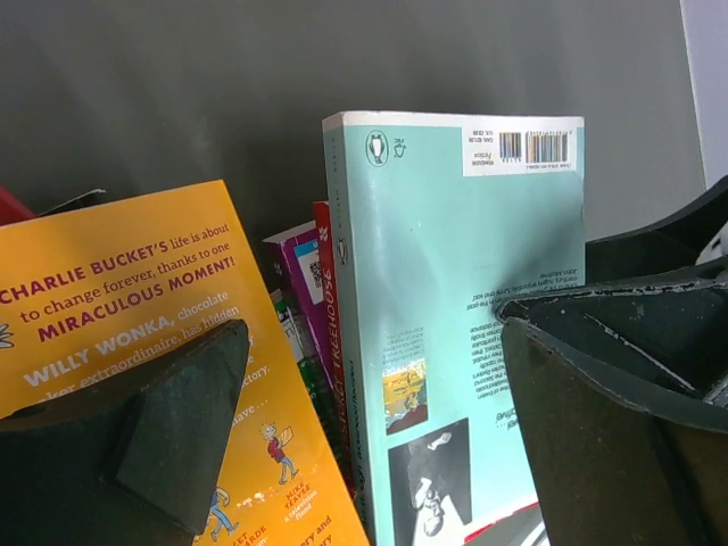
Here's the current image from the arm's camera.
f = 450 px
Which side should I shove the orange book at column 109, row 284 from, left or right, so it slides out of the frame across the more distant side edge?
Left.
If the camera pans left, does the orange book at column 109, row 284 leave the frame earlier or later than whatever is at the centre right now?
Later.
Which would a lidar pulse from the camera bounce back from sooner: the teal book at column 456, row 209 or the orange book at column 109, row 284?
The orange book.
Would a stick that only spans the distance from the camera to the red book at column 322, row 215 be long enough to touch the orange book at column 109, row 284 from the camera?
Yes.
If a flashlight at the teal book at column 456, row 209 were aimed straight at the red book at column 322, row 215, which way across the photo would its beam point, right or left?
Left.
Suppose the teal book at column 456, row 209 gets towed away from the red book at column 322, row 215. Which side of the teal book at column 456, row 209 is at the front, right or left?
Right.
